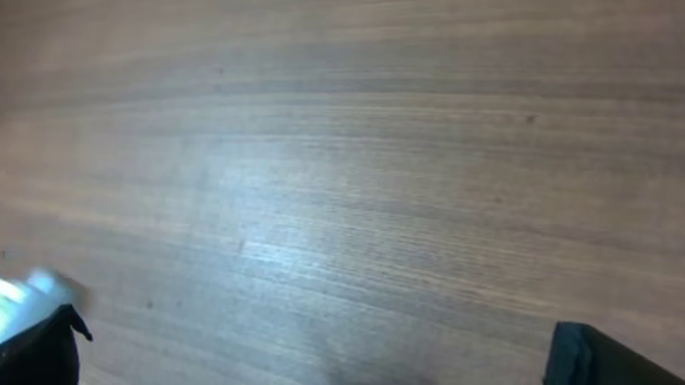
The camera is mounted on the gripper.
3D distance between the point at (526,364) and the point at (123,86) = 19.3 inches
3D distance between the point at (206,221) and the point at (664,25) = 15.1 inches
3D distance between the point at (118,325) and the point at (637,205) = 16.5 inches
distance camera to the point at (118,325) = 19.0 inches
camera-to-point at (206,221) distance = 18.8 inches
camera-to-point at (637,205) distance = 13.5 inches
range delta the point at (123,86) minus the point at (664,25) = 8.7 inches
